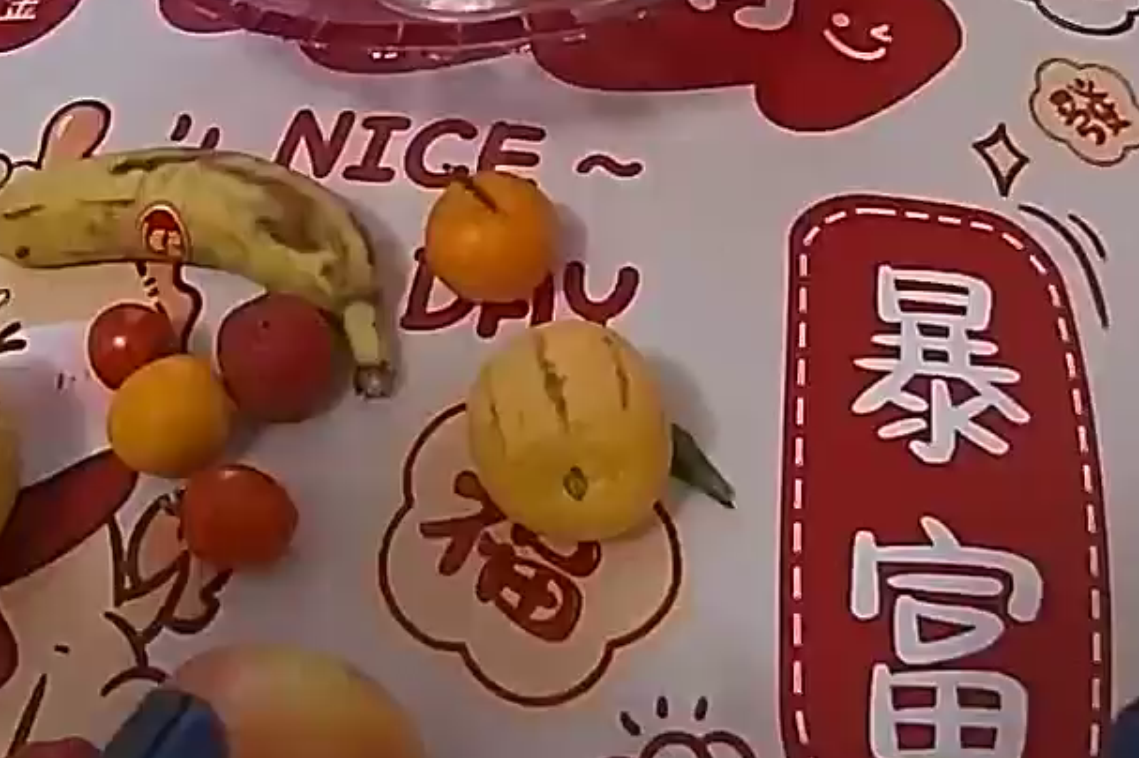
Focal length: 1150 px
(1) Holding the camera still, in which sideways direction must the red apple at (321, 753) be moved to be centred in the image?
Solution: right
(2) From this view, does the yellow fruit at (571, 423) appear wider than 20 mm? Reply YES or NO.
Solution: YES
(3) Pick the yellow fruit at (571, 423) as your reference: is the red apple at (321, 753) to the left or to the right in the frame?
Solution: left
